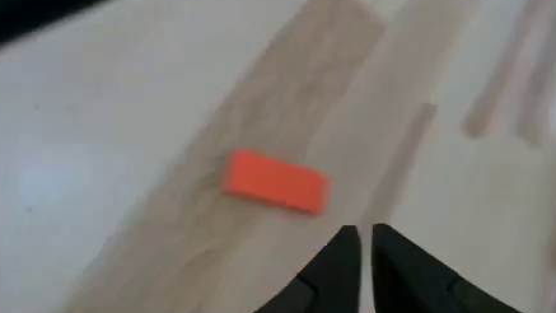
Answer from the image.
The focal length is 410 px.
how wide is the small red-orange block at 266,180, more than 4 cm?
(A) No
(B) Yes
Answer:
(A)
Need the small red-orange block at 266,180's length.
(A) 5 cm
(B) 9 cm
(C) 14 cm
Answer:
(A)
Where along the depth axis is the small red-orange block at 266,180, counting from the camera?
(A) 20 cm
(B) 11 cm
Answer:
(A)
